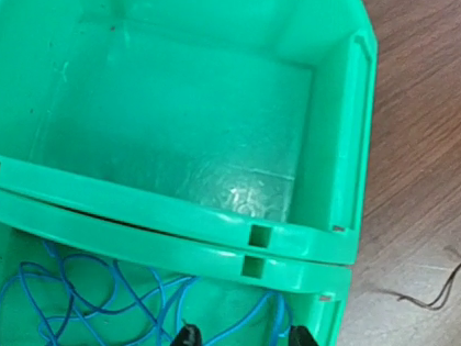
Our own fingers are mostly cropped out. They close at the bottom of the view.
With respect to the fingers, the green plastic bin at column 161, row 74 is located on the left.
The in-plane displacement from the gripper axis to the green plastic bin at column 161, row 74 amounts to 5 centimeters left and 4 centimeters up.
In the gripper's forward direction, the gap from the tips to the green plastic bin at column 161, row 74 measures 13 centimeters.
